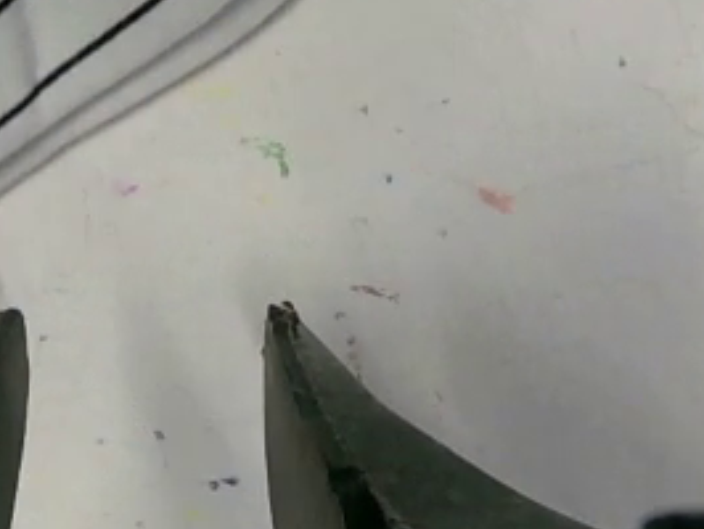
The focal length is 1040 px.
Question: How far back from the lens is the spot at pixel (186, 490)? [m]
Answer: Approximately 0.213 m

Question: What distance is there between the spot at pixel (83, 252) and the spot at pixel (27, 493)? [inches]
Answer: Approximately 2.3 in

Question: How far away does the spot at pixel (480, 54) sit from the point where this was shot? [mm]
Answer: Approximately 178 mm

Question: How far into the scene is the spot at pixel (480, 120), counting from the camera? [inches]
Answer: Approximately 7.2 in

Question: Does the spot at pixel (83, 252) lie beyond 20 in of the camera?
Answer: No

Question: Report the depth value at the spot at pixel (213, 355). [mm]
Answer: Approximately 202 mm

